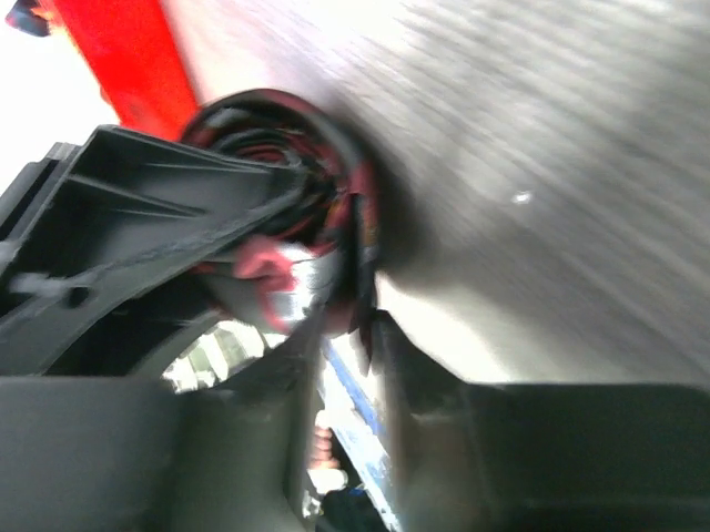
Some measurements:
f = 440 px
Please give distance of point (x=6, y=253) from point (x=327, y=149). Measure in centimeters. About 10 centimeters.
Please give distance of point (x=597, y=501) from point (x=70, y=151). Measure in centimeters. About 19 centimeters.
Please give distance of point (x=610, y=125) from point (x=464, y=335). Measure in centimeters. About 9 centimeters.
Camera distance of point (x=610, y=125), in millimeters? About 65 millimeters.
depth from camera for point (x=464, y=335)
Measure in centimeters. About 15 centimeters.
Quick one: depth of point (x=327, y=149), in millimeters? About 144 millimeters.
